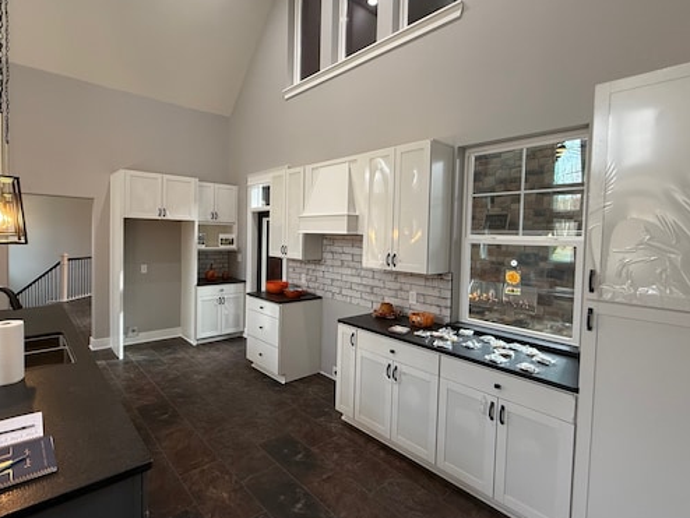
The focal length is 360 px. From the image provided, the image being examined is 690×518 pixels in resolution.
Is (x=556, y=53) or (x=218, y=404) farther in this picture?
(x=218, y=404)

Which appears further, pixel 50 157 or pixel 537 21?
pixel 50 157

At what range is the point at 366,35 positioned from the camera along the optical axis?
392 cm

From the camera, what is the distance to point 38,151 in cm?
417

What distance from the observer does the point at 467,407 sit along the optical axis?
96.0 inches

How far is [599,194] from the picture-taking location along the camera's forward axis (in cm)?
192

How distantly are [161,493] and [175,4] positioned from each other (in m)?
5.30

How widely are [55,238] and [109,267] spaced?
497 cm

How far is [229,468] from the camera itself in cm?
257

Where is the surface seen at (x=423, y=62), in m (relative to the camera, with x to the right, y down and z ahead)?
(0.69, -1.77, 3.23)

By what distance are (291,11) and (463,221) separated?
3.79 meters

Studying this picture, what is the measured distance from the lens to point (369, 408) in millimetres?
3043

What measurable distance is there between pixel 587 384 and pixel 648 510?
557mm

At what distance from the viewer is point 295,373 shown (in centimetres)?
414

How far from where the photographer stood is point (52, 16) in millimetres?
3798

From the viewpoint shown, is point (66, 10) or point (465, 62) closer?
point (465, 62)

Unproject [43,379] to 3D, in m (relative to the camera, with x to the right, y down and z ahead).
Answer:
(-1.52, 0.60, 1.67)

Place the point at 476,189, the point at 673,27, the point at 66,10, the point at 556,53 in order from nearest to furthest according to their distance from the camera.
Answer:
the point at 673,27
the point at 556,53
the point at 476,189
the point at 66,10

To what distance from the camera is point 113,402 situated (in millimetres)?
1514

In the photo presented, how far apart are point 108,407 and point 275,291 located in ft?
10.3

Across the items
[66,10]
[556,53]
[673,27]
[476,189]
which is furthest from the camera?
[66,10]

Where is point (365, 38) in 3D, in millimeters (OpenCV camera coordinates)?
(202, -2470, 3941)

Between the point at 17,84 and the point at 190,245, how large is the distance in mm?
2867
